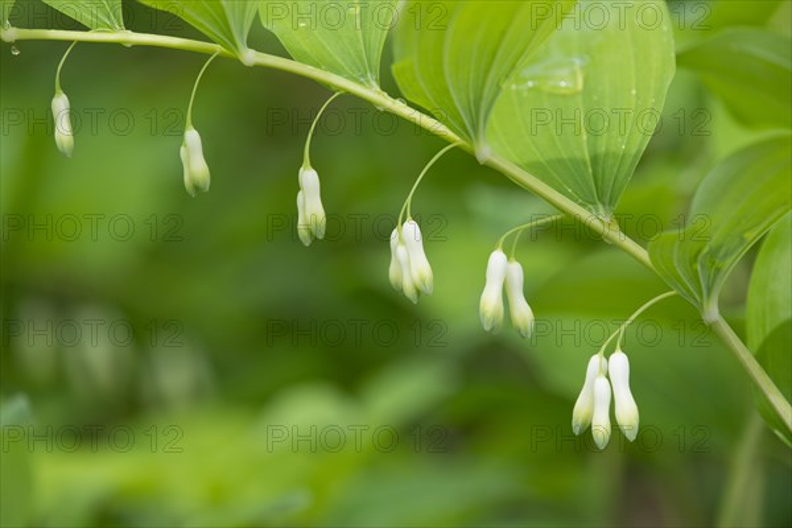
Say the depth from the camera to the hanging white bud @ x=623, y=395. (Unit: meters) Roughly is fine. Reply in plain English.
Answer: The distance between the lens and the hanging white bud @ x=623, y=395 is 0.32 m.
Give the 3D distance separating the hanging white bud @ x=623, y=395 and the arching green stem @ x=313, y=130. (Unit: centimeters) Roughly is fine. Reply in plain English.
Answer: As the crow flies, the hanging white bud @ x=623, y=395 to the arching green stem @ x=313, y=130 is 8 cm.
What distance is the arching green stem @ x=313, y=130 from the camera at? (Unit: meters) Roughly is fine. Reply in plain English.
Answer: Measured from the camera, the arching green stem @ x=313, y=130 is 0.34 m away.
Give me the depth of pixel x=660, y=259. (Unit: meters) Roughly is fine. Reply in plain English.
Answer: The distance between the lens and pixel x=660, y=259 is 0.31 m.
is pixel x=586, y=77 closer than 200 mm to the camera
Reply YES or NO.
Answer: NO.
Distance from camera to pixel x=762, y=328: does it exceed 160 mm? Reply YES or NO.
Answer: YES.
